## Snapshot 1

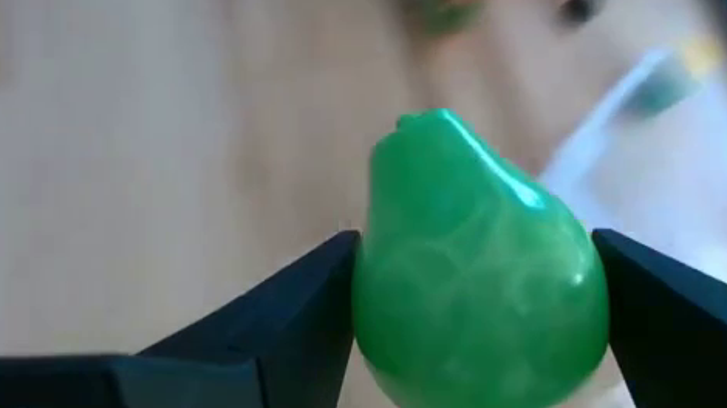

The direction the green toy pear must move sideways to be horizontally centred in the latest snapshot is left.
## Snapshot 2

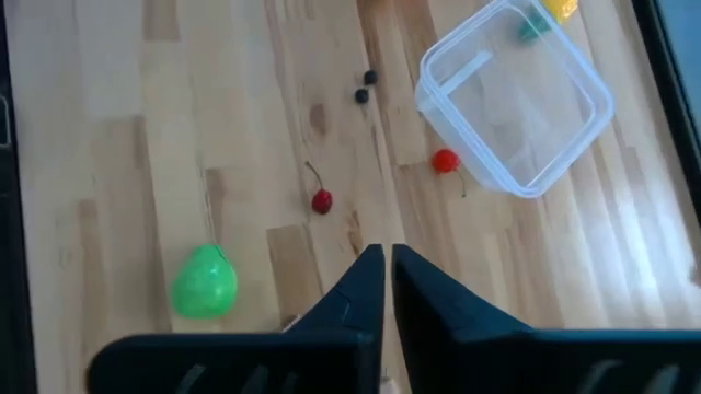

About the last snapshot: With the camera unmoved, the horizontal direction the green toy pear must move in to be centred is right.
